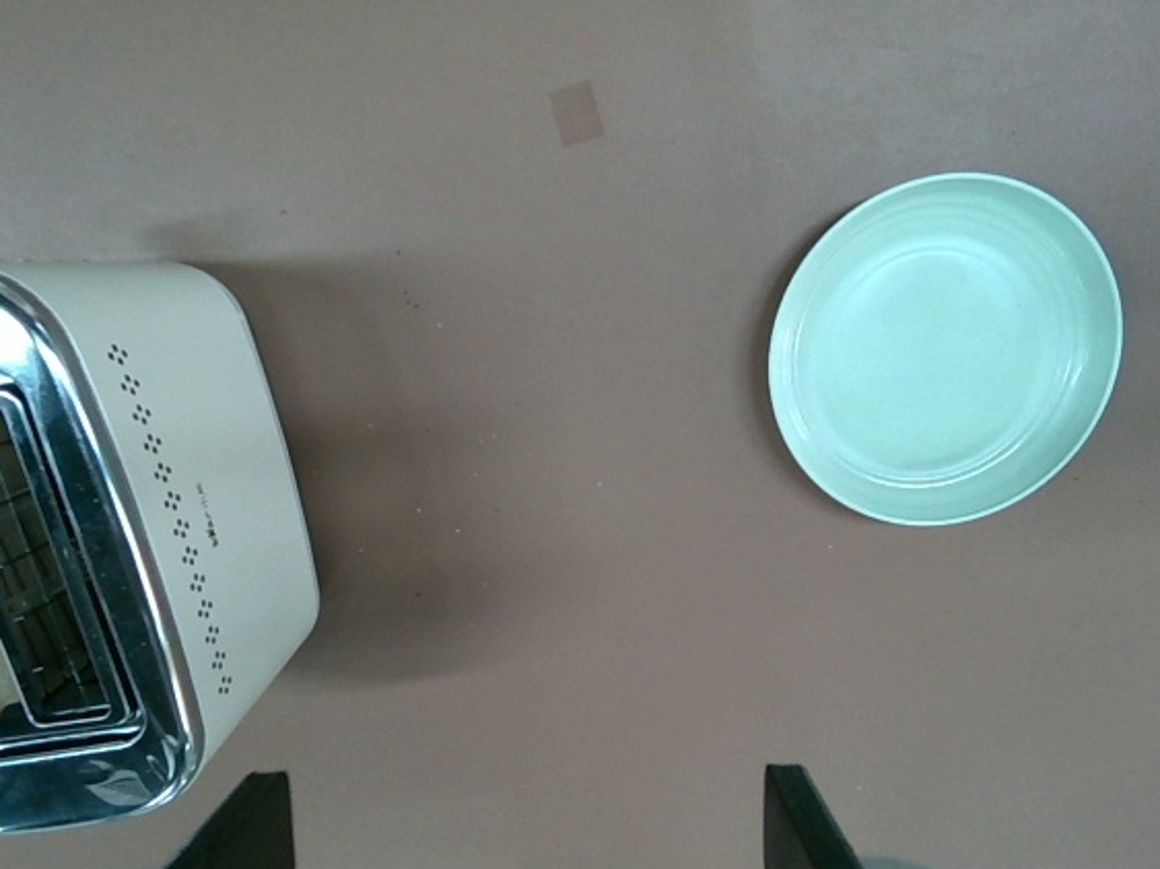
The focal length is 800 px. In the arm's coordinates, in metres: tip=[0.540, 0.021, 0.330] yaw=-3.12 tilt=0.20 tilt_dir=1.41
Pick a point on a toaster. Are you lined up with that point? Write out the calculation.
Toaster: pixel (116, 569)
Going straight down, the gripper lands at: (585, 432)
Error right in the picture ≈ -0.186 m
Error up in the picture ≈ -0.015 m
Picture right, in the arm's axes = (cos(yaw), sin(yaw)) = (cos(-3.12), sin(-3.12)) = (-1.000, -0.022)
Picture up, in the arm's axes = (-sin(yaw), cos(yaw)) = (0.022, -1.000)
Move = error right * picture right + error up * picture up = -0.186 * (-1.000, -0.022) + (-0.015) * (0.022, -1.000) = (0.186, 0.019) m
New position = tip + move = (0.540, 0.021) + (0.186, 0.019) = (0.726, 0.040) m
Length of the move = sqrt(0.186^2 + 0.019^2) = 0.187 m
Lined up (within 0.02 m)? 0.187 >= 0.02, so no
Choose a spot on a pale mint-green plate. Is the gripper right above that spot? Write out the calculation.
Pale mint-green plate: pixel (944, 346)
Going straight down, the gripper lands at: (585, 432)
Error right in the picture ≈ 0.211 m
Error up in the picture ≈ 0.049 m
Picture right, in the arm's axes = (cos(yaw), sin(yaw)) = (cos(-3.12), sin(-3.12)) = (-1.000, -0.022)
Picture up, in the arm's axes = (-sin(yaw), cos(yaw)) = (0.022, -1.000)
Move = error right * picture right + error up * picture up = 0.211 * (-1.000, -0.022) + 0.049 * (0.022, -1.000) = (-0.210, -0.054) m
New position = tip + move = (0.540, 0.021) + (-0.210, -0.054) = (0.330, -0.033) m
Length of the move = sqrt((-0.210)^2 + (-0.054)^2) = 0.217 m
Lined up (within 0.02 m)? 0.217 >= 0.02, so no
